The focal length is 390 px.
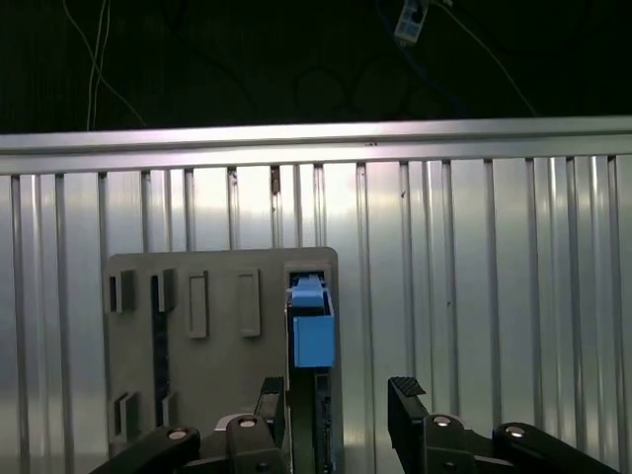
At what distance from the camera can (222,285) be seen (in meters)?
0.350

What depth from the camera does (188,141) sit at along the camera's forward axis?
0.360 metres

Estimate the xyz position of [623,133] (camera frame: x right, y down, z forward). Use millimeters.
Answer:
(293, -102, 367)

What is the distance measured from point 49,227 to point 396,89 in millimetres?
1074

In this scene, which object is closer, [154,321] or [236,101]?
[154,321]

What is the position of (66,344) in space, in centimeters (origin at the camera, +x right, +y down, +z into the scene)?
(-23.0, 9.5, 36.1)

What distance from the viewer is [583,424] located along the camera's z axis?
36.6 centimetres

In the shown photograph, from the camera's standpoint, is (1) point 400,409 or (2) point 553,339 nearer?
(1) point 400,409

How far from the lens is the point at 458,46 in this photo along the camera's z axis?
1.199 m

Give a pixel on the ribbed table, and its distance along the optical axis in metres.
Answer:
[444,257], 0.365 metres

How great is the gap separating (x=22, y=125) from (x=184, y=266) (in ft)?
3.960

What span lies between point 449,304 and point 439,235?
0.066 meters

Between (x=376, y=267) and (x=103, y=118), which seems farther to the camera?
(x=103, y=118)

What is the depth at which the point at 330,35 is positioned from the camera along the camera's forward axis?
1.193 metres

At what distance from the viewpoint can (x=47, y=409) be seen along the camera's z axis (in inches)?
14.16

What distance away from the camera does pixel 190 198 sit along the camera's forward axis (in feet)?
1.195

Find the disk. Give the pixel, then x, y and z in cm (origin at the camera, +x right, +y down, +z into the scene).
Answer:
(312, 336), at (-0.1, 4.9, 20.2)

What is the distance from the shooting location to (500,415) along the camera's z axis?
0.364 metres

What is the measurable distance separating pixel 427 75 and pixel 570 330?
3.369ft
